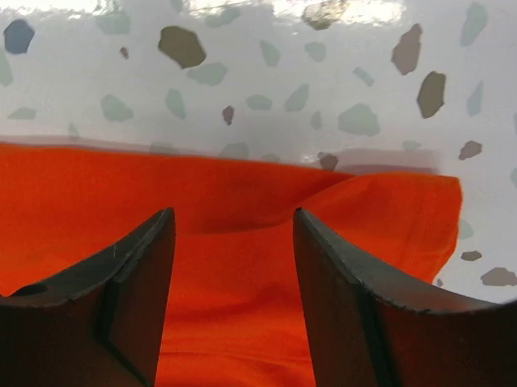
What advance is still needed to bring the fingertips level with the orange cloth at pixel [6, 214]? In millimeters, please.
19 mm
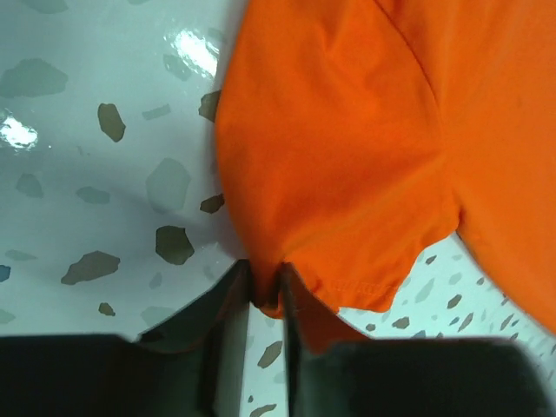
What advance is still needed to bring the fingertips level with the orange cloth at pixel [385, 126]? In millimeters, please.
70 mm
